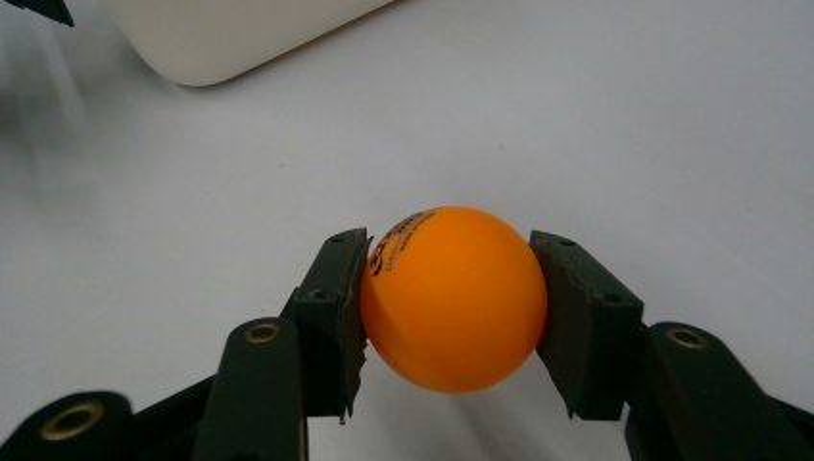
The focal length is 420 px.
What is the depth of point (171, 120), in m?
0.226
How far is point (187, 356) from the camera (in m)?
0.155
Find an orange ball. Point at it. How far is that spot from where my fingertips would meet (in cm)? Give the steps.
Where the fingertips would meet: at (439, 254), depth ≈ 11.2 cm
Orange ball: at (454, 281), depth ≈ 7.5 cm
Forward = object depth - fingertip depth = 7.5 - 11.2 = -3.7 cm
Right of the fingertips ≈ 0.0 cm
Down from the fingertips ≈ 0.3 cm
Straight-line distance = √(forward² + right² + down²) = √((-3.7)² + 0.0² + 0.3²) = 3.7 cm
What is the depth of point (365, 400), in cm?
14.1
